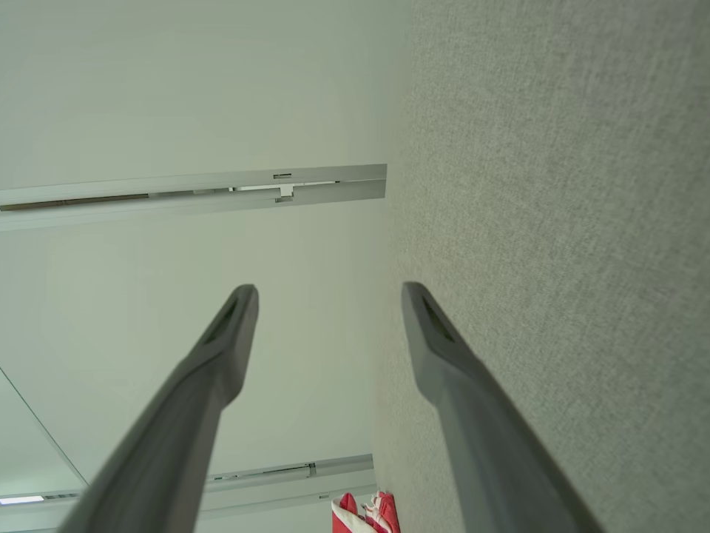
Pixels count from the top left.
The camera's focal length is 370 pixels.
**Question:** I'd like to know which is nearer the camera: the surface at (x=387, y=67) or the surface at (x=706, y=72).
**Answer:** The surface at (x=706, y=72)

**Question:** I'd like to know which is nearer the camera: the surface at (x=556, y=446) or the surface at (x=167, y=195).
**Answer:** The surface at (x=556, y=446)

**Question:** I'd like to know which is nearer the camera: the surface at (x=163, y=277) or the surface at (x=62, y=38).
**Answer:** The surface at (x=62, y=38)

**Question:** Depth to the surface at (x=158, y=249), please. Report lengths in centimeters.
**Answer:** 74.8 centimeters

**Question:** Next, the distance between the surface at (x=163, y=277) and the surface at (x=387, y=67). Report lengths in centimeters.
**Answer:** 63.1 centimeters

